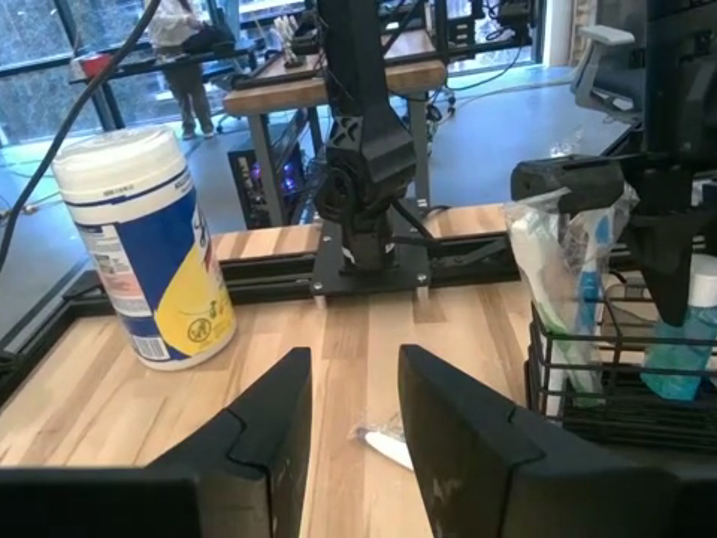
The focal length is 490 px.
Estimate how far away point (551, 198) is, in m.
0.227
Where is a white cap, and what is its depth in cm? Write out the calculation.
Pixel: (711, 271)
Opposite edges: (709, 307), (712, 257)
Size in the image = sqrt((712 - 709)^2 + (307 - 257)^2) = 50 px
Actual size ≈ 2.8 cm
Depth = focal length * actual size / size in the image = 490 * 2.8 / 50 = 27.4 cm
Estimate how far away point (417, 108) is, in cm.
170.1
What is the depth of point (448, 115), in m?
3.744
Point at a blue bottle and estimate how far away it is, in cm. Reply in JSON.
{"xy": [668, 356], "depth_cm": 27.7}
